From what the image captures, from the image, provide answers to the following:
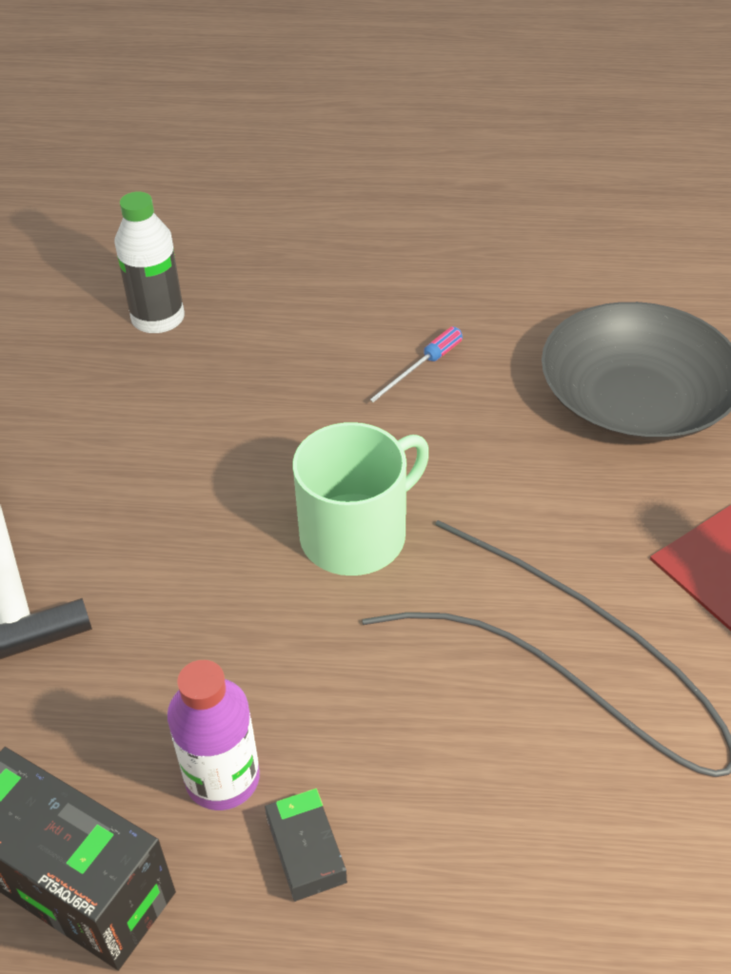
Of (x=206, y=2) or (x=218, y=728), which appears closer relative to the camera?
(x=218, y=728)

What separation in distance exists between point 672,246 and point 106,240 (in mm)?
614

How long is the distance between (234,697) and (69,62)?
1090mm

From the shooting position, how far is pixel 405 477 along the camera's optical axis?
944 millimetres

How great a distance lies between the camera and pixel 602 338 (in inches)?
45.22

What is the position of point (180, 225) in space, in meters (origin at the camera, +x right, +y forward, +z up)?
(-0.205, 1.315, 0.289)

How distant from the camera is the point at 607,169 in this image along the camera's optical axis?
1.373m

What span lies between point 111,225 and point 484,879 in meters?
0.838

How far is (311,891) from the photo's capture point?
79.4cm

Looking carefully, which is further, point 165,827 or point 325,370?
point 325,370

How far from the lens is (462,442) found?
108.2 cm

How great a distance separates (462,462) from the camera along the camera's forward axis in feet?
3.494

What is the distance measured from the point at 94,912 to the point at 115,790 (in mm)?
149

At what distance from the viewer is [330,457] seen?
0.998 metres

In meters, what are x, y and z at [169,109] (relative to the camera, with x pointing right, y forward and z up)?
(-0.244, 1.479, 0.470)

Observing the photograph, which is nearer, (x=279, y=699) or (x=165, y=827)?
(x=165, y=827)

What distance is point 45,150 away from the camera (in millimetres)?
1422

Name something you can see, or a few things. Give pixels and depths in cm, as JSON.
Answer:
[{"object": "box", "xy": [78, 862], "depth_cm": 73.2}]
